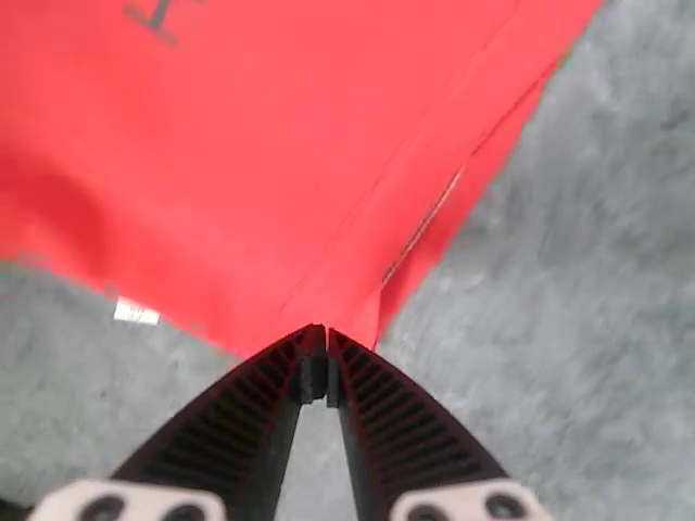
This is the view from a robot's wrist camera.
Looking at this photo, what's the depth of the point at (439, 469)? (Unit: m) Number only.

0.082

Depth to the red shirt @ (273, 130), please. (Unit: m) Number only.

0.146

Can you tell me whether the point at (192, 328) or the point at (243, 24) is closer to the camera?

point at (243, 24)

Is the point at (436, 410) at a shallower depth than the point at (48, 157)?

yes

